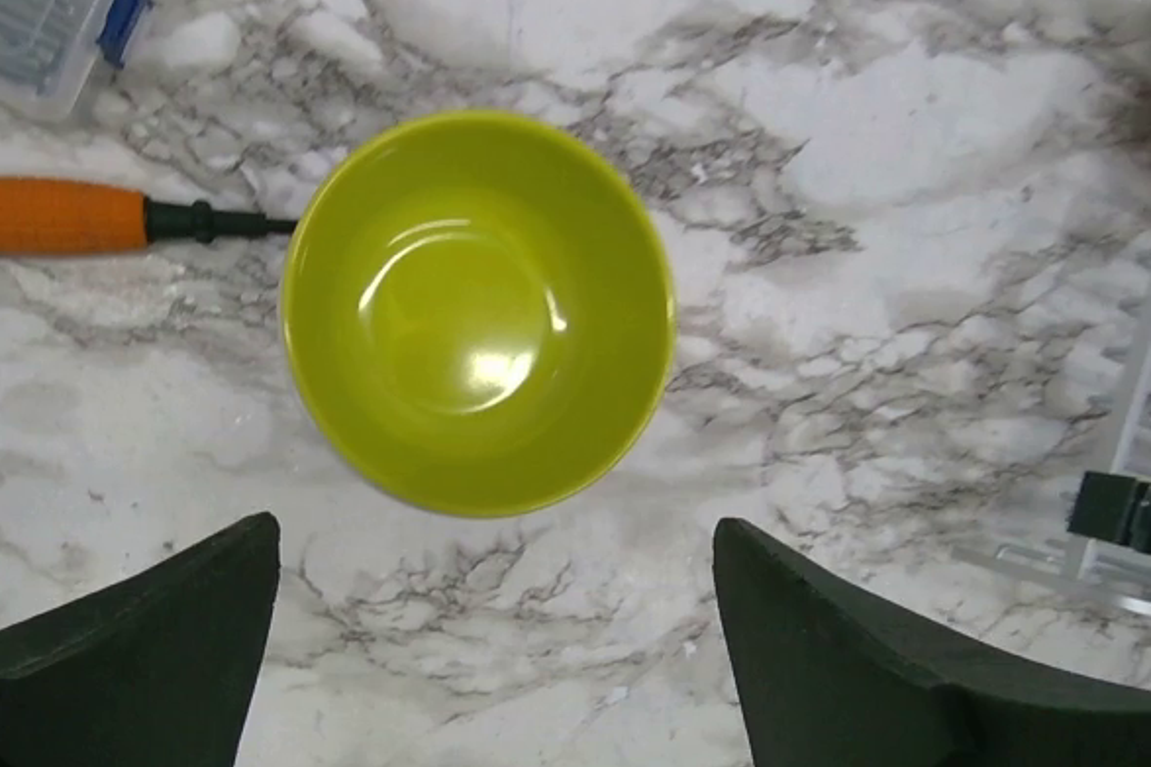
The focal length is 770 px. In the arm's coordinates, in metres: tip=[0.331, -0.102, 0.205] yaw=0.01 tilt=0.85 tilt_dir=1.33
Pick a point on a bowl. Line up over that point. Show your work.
Bowl: pixel (477, 295)
Going straight down, the gripper lands at: (438, 490)
Gap right in the picture: about 0.020 m
Gap up in the picture: about 0.060 m
Picture right, in the arm's axes = (cos(yaw), sin(yaw)) = (cos(0.01), sin(0.01)) = (1.000, 0.010)
Picture up, in the arm's axes = (-sin(yaw), cos(yaw)) = (-0.010, 1.000)
Move = gap right * picture right + gap up * picture up = 0.020 * (1.000, 0.010) + 0.060 * (-0.010, 1.000) = (0.019, 0.060) m
Goal = tip + move = (0.331, -0.102) + (0.019, 0.060) = (0.350, -0.042) m
Length of the move = sqrt(0.019^2 + 0.060^2) = 0.063 m
Lined up before moving (within 0.02 m)? 0.063 >= 0.02, so no
